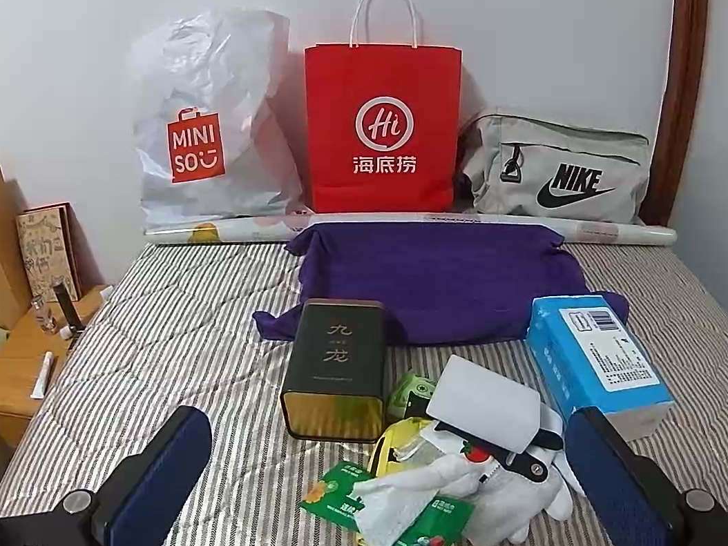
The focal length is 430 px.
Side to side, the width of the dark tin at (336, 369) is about 7.8 cm.
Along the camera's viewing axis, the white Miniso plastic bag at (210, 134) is 51.9 cm out.
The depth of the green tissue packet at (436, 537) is 23.5 cm.
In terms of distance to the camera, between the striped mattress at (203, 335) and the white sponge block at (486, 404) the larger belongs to the striped mattress.
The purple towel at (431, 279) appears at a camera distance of 53.8 cm.
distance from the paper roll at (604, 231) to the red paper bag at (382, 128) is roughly 39.0 cm
